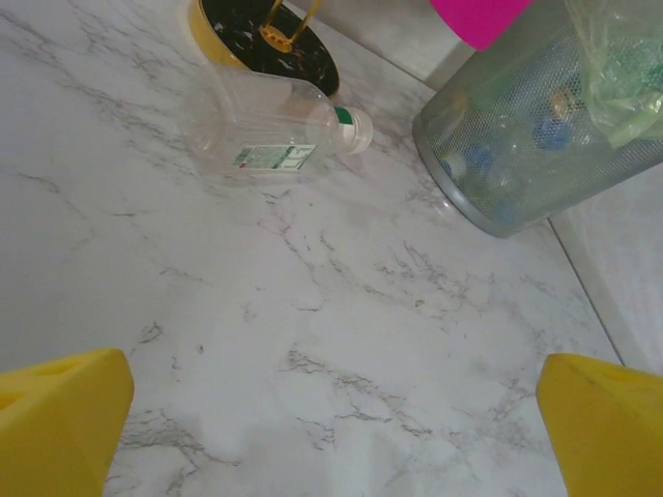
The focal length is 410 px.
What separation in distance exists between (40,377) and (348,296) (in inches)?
9.40

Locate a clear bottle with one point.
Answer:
(269,129)

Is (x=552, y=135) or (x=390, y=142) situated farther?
(x=390, y=142)

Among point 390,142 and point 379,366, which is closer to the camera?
point 379,366

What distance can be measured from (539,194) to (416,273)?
19.2 cm

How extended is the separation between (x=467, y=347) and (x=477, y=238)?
16.6cm

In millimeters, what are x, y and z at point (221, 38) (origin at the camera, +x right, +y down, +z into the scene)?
(-90, -172, 333)

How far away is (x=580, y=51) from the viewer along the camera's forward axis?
35.5cm

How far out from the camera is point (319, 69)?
0.41m

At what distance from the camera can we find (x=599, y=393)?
7.5 centimetres

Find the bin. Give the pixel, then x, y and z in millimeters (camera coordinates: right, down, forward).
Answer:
(518, 166), at (202, -87, 433)

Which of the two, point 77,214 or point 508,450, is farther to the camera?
point 508,450

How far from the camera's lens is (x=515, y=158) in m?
0.43

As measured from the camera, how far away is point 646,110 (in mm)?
341

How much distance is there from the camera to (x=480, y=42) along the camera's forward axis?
32.2 cm

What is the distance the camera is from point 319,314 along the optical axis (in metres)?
0.28

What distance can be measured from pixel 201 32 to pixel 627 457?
0.38 m

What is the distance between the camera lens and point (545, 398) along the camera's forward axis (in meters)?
0.09

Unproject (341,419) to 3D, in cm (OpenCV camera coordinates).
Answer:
(0.7, 10.6, 24.8)
